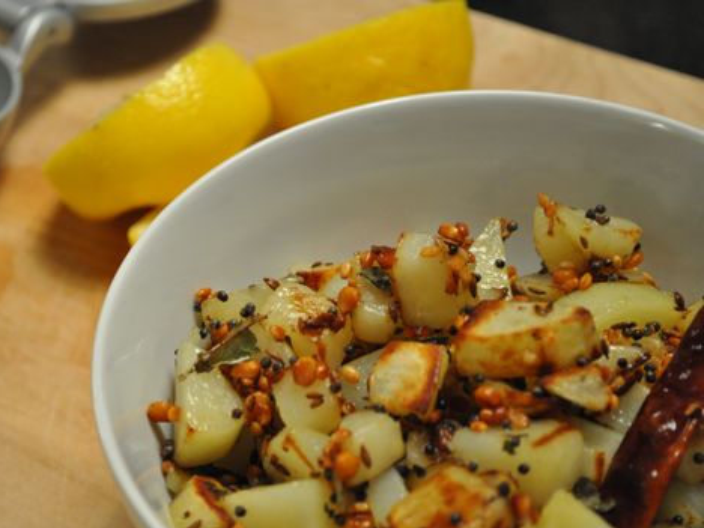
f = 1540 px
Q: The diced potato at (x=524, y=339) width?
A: I'd put it at 0.015m.
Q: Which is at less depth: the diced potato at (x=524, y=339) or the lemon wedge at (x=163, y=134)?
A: That would be the diced potato.
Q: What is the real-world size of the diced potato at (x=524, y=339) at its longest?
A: I'd put the diced potato at (x=524, y=339) at 0.029m.
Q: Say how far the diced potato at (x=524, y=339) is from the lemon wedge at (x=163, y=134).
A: My estimate is 0.147m.
